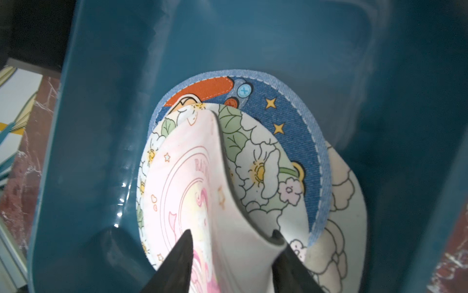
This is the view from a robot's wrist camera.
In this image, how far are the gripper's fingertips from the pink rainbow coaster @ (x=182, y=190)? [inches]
2.7in.
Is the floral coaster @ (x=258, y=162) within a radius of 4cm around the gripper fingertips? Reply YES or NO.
NO.
